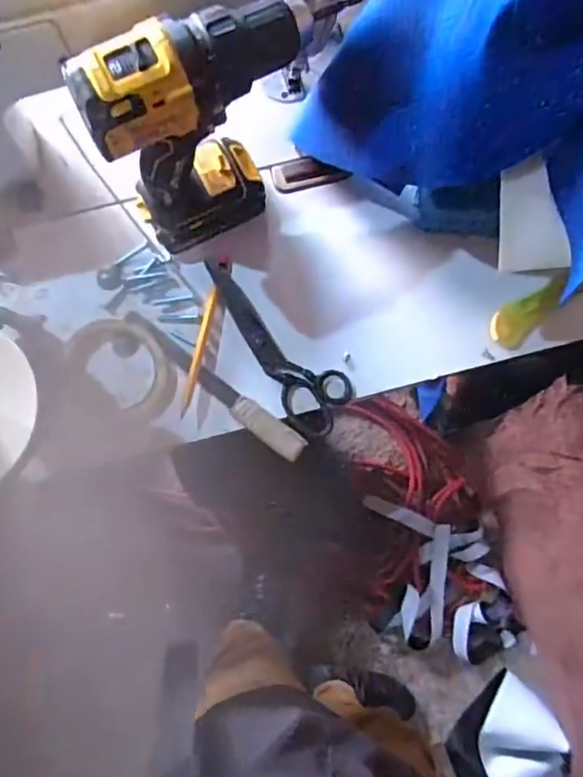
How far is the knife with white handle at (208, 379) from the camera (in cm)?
54.3
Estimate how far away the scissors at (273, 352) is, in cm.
55.2
